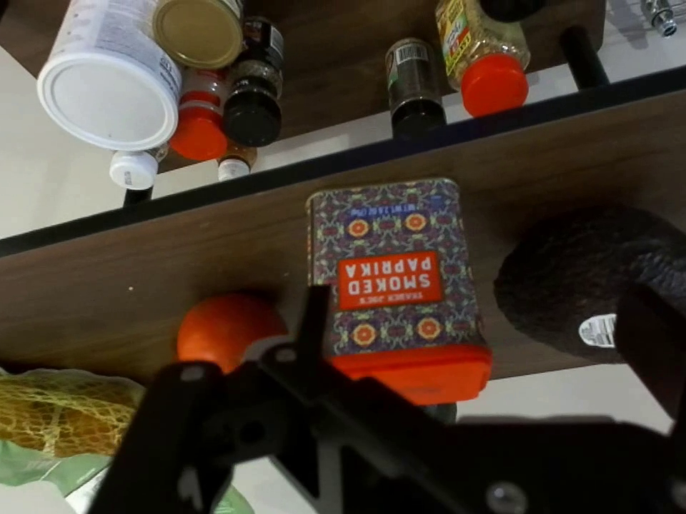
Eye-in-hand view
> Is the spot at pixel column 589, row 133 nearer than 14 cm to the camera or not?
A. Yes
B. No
B.
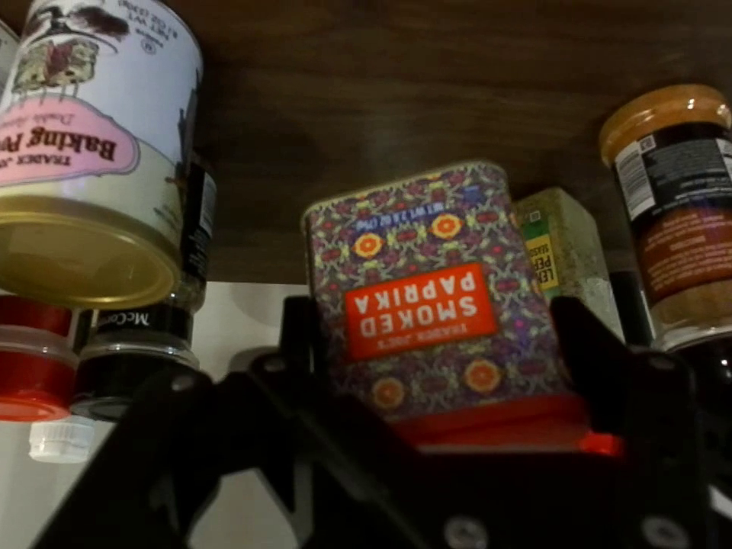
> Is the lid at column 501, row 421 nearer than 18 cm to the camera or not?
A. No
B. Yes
B.
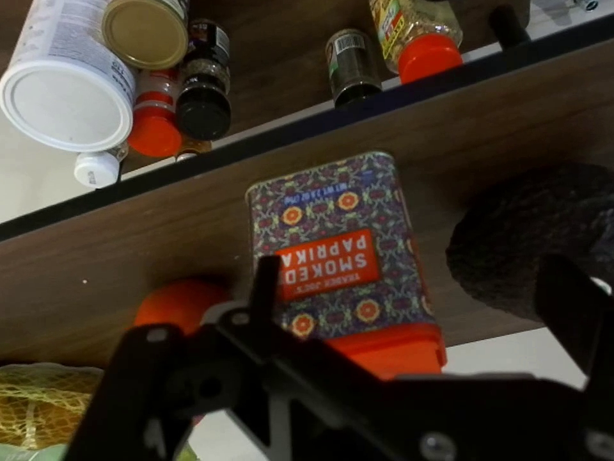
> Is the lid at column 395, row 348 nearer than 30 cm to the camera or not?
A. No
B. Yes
B.
